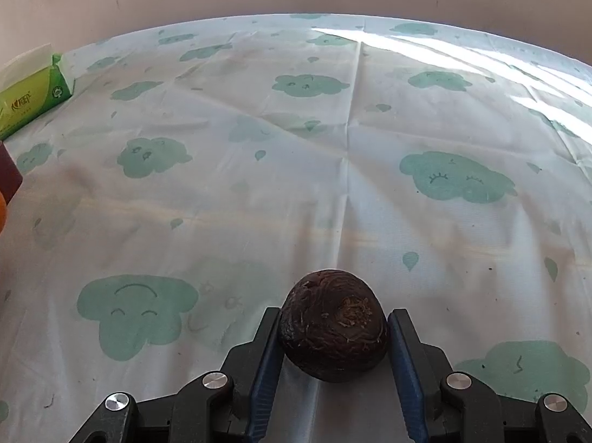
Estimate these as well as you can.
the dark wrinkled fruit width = 0.04 meters.
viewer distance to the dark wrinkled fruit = 0.10 meters.
